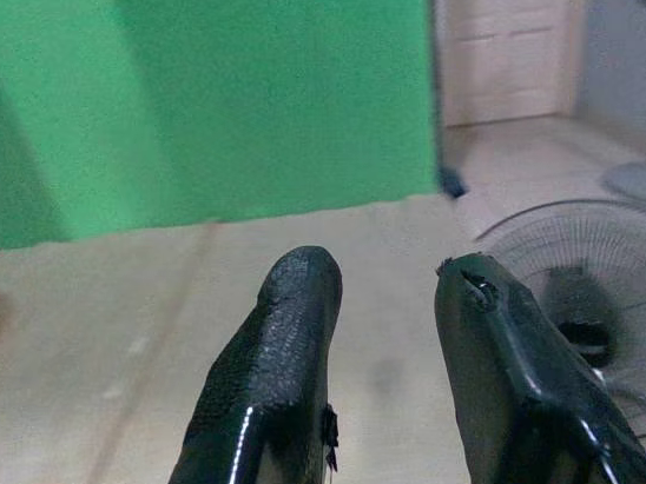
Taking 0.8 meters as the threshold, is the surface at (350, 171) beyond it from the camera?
no
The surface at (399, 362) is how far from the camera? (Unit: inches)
Maybe 10.3 inches.
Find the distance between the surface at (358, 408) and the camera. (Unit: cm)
Approximately 24.0 centimeters.
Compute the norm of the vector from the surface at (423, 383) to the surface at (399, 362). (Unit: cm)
Around 2.1 centimeters.
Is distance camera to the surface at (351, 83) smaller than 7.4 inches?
no
